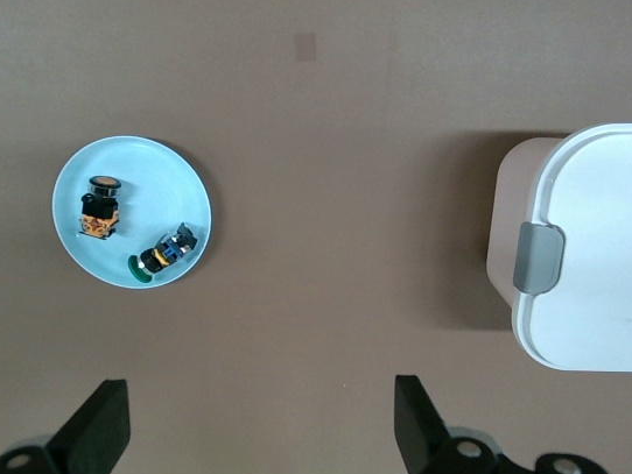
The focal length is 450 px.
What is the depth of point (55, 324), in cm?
58.4
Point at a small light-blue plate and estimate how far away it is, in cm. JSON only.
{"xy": [79, 253], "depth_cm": 54.6}
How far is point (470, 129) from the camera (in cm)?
52.2
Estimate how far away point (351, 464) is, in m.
0.645
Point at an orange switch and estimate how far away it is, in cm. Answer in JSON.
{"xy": [98, 212], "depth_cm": 51.2}
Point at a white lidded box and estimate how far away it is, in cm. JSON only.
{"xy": [598, 247], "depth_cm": 40.1}
